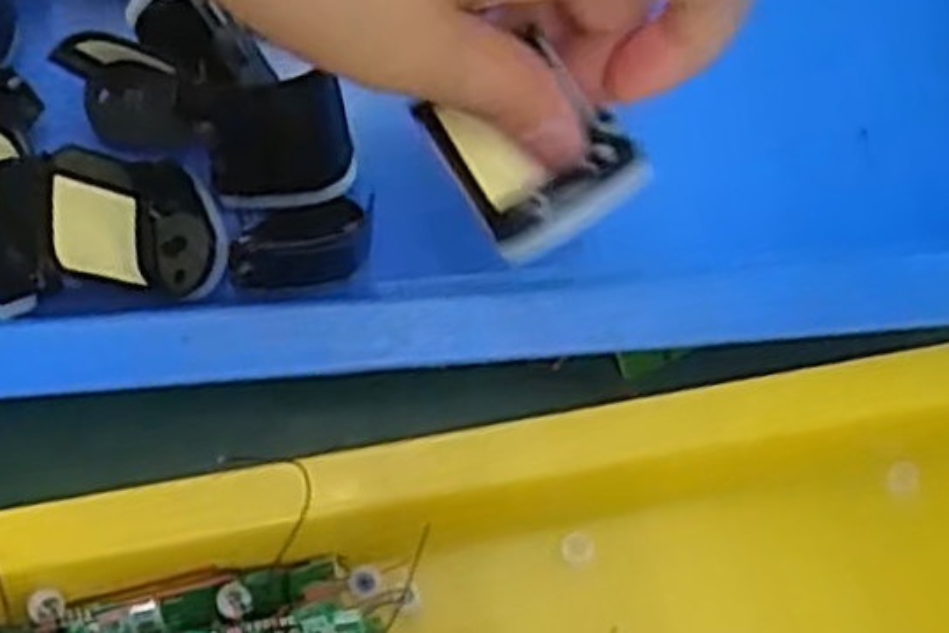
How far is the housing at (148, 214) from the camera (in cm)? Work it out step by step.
Edge pixels: (46, 223), (223, 224)
Actual size ≈ 4.3 cm
Size in pixels = √((223 − 46)² + (224 − 223)²) = 177 px
Focal length ≈ 1210 px
Depth = focal length × actual size ÷ size in pixels = 1210 × 4.3 ÷ 177 = 29.4 cm
